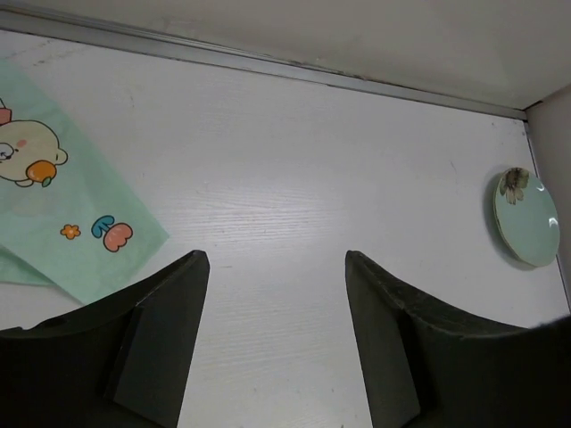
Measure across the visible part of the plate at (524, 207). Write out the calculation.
True span ≈ 19.9 cm
Edge pixels: (512, 168), (540, 265)
Span in pixels = √((540 - 512)² + (265 - 168)²) = 101 px
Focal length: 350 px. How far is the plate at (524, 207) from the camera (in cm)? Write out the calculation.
Distance = focal length × true span / span in pixels = 350 × 19.9 / 101 = 69.0 cm
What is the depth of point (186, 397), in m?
0.37
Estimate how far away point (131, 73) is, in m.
0.43
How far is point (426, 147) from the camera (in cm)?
62.4
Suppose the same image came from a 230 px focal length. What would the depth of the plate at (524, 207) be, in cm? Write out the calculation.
Distance = focal length × true span / span in pixels = 230 × 19.9 / 101 = 45.3 cm
